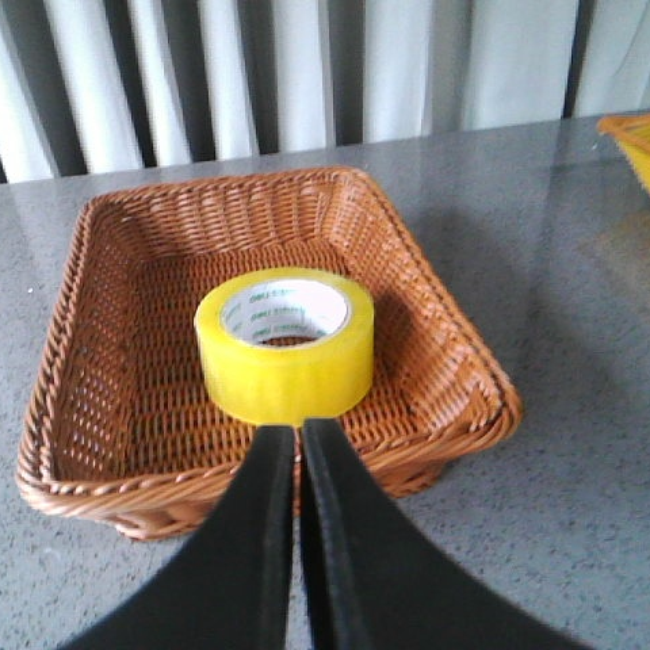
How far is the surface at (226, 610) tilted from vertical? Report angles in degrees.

67

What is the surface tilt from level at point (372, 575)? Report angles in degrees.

22

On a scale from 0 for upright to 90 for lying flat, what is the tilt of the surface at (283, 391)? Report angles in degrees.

10

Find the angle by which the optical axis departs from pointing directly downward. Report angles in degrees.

54

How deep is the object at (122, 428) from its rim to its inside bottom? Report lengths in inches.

2.3

